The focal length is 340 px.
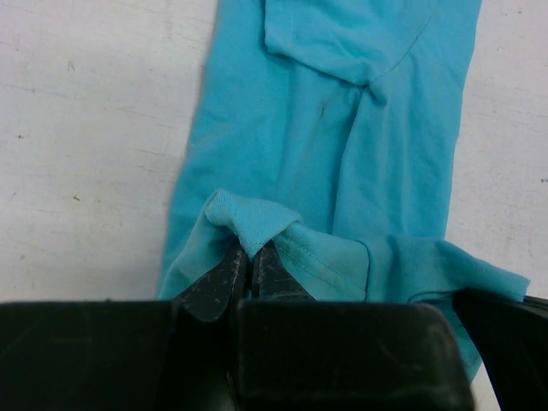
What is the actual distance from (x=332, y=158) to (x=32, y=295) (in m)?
0.198

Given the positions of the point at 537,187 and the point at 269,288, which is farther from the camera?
the point at 537,187

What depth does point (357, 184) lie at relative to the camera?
21.6 cm

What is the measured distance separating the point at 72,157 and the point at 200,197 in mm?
80

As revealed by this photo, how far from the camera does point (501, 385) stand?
0.150 meters

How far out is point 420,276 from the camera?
17.8 cm

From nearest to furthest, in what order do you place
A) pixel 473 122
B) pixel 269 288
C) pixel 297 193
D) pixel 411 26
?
pixel 269 288 < pixel 297 193 < pixel 411 26 < pixel 473 122

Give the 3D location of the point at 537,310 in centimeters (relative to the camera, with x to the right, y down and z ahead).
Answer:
(11.5, 4.3, 14.1)

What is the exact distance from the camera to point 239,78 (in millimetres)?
214

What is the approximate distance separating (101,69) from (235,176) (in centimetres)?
10.7

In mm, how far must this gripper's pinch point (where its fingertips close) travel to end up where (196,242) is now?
29

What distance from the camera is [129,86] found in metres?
0.210

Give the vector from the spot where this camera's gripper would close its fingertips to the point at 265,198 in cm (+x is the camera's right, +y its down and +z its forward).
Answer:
(0.4, -2.3, 6.2)

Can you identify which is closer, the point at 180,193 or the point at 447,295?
the point at 447,295

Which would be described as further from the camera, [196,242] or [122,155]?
[122,155]

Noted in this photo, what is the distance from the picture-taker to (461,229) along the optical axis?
254mm

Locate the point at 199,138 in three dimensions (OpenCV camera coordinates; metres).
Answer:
(-0.043, -0.044, 0.209)

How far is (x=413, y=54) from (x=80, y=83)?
0.224 meters

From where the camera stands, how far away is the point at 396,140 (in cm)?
22.8

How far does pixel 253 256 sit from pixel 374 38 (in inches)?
7.60

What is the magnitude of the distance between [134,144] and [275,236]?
119 mm

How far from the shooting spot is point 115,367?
0.102ft

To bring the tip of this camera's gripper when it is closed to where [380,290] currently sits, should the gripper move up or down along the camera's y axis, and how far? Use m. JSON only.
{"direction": "down", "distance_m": 0.027}

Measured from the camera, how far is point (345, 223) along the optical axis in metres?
0.214

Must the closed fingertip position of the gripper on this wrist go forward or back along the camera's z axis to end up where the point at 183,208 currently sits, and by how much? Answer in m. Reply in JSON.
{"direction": "forward", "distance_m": 0.053}

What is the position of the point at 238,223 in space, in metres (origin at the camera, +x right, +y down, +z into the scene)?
(-0.012, 0.006, 0.136)

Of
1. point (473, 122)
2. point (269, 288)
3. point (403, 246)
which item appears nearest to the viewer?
point (269, 288)
